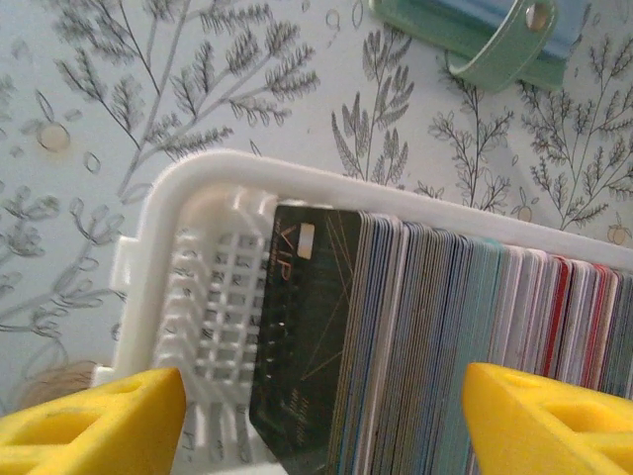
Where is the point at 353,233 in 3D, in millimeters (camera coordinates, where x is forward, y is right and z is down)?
(103, 9, -1)

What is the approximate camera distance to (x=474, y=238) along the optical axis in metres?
0.12

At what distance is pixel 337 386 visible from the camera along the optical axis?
0.10 metres

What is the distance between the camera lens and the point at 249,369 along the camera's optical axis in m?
0.15

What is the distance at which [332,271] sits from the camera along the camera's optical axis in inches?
4.28

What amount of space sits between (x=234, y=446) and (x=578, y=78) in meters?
0.23

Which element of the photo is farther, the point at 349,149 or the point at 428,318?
the point at 349,149

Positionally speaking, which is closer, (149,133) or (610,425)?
(610,425)

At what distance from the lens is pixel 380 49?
16.0 centimetres

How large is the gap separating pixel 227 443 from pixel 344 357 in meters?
0.07

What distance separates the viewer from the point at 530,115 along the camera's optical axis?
0.19m

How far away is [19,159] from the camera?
124mm

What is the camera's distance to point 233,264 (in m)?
0.14

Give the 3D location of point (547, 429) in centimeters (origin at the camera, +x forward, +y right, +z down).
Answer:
(6.2, 3.7, 3.1)

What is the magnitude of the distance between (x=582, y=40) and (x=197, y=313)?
0.23m

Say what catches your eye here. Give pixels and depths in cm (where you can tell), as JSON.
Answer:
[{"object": "white tray", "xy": [188, 266], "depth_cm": 14.0}, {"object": "credit cards", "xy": [464, 336], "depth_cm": 11.5}, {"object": "dark VIP card", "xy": [297, 336]}]

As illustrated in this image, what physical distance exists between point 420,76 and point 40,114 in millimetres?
145
